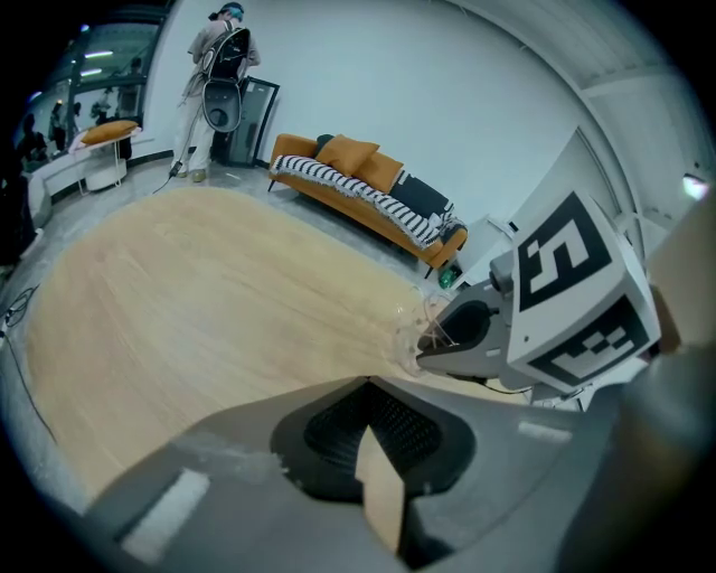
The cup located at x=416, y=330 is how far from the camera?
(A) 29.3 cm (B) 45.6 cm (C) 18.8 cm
C
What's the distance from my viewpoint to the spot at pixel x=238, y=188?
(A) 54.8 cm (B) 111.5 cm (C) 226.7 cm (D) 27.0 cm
B
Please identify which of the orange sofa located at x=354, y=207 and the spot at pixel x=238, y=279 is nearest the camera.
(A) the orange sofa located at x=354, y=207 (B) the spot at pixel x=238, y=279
B
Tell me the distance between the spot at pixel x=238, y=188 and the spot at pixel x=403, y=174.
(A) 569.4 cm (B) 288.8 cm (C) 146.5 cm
C
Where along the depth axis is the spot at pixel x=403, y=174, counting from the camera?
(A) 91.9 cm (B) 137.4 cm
B
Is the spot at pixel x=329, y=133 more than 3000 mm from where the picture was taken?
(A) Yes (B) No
B
